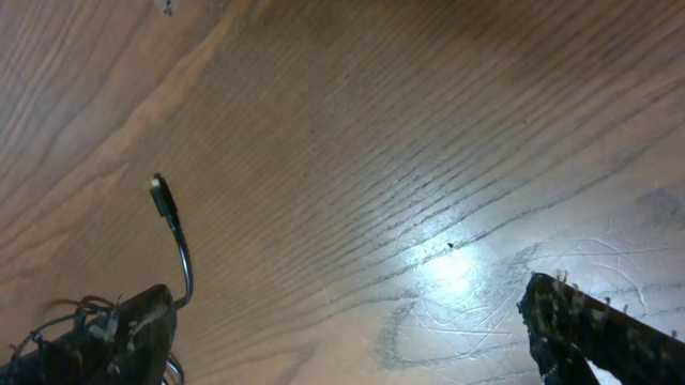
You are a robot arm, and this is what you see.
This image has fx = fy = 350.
### What's the distance to the spot at [559, 237] from the camera position? Reply in plain English.
About 0.173 m from the camera.

### what depth is the spot at [280, 206] at
Reply in plain English.
0.217 m or so.

### Camera distance of the spot at [185, 27]? Reply in plain English.
Maybe 0.197 m.

### For this image, determine the depth of the spot at [359, 72]. Reply in plain English.
About 0.177 m from the camera.

### Of the spot at [177, 171] and the spot at [326, 112], is the latter farther from the camera? Answer yes or no.
No

### How far off is the spot at [26, 101] from the spot at [359, 72]? Reply in plain English.
Straight line: 0.254 m.

### Find the distance between the spot at [26, 101] and the camera. Reply in plain English.
Somewhere near 0.255 m.

### How distant is the spot at [280, 206] from the spot at [185, 27]? Reply in plain English.
0.118 m

